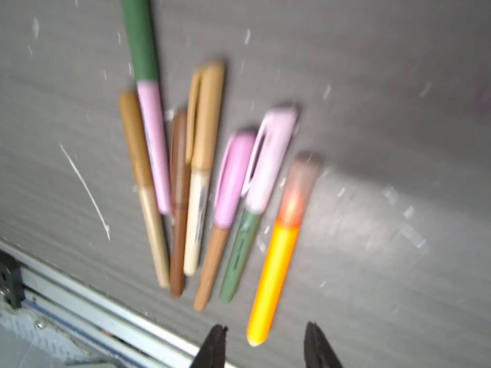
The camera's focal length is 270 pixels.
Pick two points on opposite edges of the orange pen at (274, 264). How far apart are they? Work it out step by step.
Actual span ≈ 13.4 cm
Edge pixels: (250, 344), (308, 156)
Span in pixels = √((308 − 250)² + (344 − 156)²) = 197 px
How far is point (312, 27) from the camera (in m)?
0.13
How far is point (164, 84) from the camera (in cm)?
16.4
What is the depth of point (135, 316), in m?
0.25
